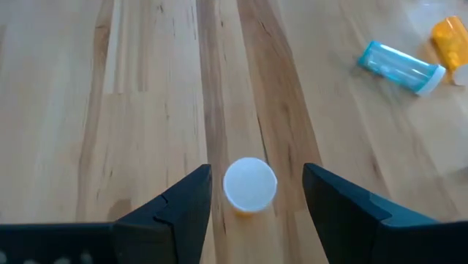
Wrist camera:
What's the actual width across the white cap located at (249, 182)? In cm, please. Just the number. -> 2.6
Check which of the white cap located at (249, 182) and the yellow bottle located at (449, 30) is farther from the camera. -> yellow bottle
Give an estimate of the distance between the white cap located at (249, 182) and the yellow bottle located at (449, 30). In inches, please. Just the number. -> 9.9
